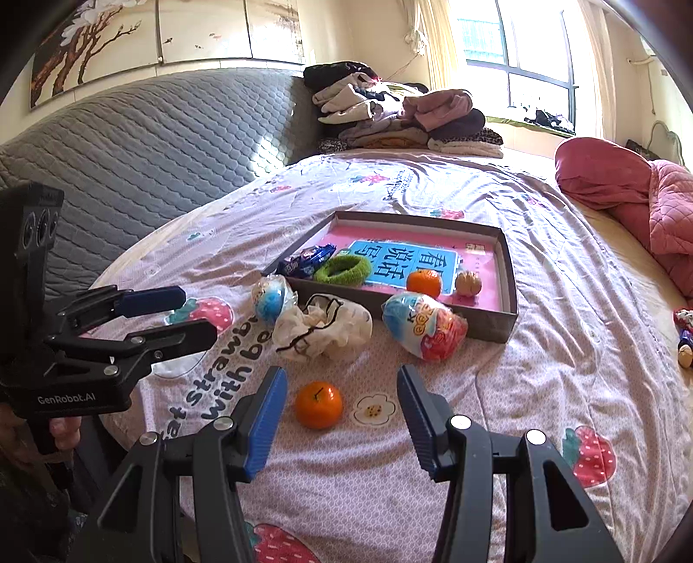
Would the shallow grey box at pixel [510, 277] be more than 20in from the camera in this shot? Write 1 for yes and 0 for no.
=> 0
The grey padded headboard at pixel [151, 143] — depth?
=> Looks like 22.3in.
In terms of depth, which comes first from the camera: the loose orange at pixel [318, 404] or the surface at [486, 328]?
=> The closer one is the loose orange at pixel [318, 404].
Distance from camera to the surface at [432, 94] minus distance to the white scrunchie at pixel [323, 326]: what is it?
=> Around 29.1in, I think.
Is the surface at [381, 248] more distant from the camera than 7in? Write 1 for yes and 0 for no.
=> 1
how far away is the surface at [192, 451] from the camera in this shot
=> Its depth is about 2.5in.
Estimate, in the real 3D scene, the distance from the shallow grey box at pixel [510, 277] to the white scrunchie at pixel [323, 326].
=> Straight line: 9.1in.
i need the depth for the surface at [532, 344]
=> It's about 8.7in away.
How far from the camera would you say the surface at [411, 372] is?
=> 4.4in or so.
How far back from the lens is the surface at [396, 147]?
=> Somewhere near 46.8in.
